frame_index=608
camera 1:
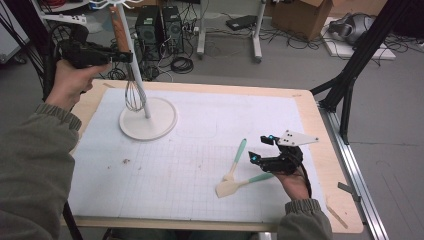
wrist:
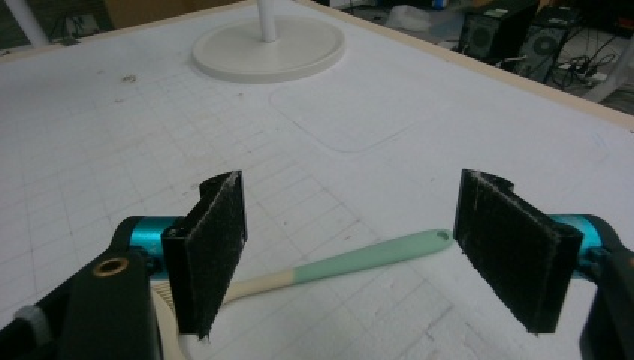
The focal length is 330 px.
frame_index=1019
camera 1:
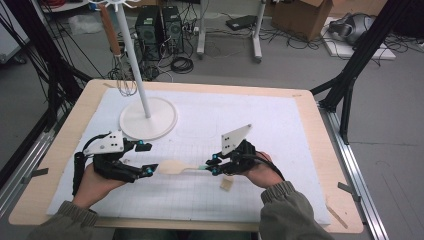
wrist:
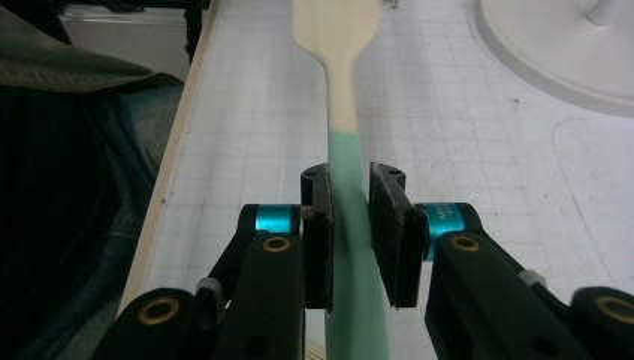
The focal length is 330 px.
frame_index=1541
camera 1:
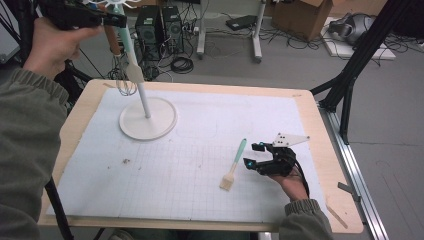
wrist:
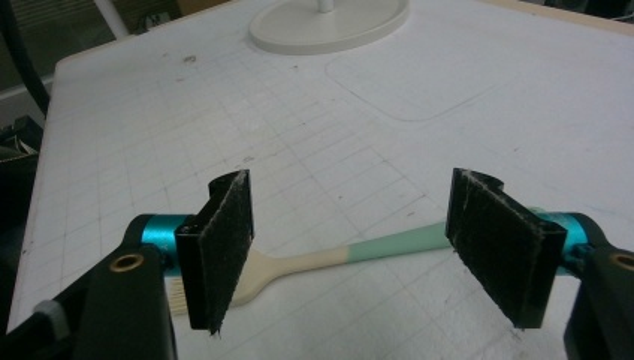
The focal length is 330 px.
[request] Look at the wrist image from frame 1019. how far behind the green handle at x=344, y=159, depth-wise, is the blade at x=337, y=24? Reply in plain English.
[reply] About 4.6 centimeters.
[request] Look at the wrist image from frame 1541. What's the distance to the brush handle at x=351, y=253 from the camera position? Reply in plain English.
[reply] 17.3 centimeters.
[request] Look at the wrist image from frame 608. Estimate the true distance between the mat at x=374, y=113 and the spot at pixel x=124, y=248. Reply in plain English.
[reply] Around 28.5 centimeters.
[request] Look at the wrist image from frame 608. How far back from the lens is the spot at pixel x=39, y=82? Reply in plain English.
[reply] Around 40.1 centimeters.
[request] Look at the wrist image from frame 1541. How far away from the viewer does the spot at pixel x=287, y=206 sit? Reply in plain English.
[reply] Depth: 20.8 centimeters.
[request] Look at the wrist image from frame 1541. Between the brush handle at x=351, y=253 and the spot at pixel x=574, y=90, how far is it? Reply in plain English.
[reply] They're about 21.7 centimeters apart.
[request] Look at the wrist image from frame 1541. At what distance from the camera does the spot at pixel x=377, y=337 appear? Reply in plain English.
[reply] Somewhere near 14.4 centimeters.
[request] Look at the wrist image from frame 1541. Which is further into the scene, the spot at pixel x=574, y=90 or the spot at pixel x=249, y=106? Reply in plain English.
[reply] The spot at pixel x=249, y=106 is the farther one.
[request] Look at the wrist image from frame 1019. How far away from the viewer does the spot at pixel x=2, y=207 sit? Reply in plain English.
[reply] It's roughly 22.3 centimeters from the lens.
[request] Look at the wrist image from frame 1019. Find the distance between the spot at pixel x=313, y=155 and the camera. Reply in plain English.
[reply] 23.0 centimeters, roughly.
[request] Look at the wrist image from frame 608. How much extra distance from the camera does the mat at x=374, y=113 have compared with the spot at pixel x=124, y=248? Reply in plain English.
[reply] Close to 25.5 centimeters.
